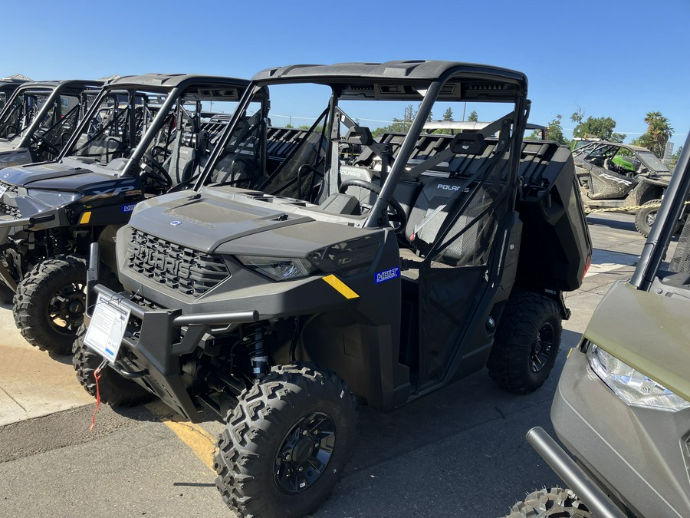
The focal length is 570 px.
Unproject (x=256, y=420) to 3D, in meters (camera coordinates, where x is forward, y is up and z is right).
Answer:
(2.49, -0.70, -0.38)

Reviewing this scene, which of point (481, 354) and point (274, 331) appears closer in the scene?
point (274, 331)

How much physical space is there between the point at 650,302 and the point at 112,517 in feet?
8.32

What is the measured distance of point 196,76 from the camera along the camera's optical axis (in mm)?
5328

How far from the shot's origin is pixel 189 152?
5.83 metres

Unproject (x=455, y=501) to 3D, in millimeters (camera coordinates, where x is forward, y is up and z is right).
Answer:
(3020, -1276, 584)

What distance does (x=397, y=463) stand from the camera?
10.9 ft

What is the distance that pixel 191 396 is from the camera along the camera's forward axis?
2.93 metres

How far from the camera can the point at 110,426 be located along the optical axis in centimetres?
358

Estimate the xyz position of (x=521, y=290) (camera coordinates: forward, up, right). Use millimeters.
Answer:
(4836, -265, 1491)

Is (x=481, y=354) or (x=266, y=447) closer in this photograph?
(x=266, y=447)

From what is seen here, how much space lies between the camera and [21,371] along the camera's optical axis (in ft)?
14.0

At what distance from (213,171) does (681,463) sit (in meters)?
3.19

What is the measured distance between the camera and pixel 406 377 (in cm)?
311

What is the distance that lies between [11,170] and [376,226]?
3.89 m

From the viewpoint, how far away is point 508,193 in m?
3.81

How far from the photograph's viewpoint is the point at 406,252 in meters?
3.75

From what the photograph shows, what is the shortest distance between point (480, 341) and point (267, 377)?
164cm

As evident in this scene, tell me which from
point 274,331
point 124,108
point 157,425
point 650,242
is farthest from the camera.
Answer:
point 124,108

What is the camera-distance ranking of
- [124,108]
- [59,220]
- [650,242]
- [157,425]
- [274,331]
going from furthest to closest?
1. [124,108]
2. [59,220]
3. [157,425]
4. [274,331]
5. [650,242]

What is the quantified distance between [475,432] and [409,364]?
81 cm

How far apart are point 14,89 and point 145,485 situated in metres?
10.3
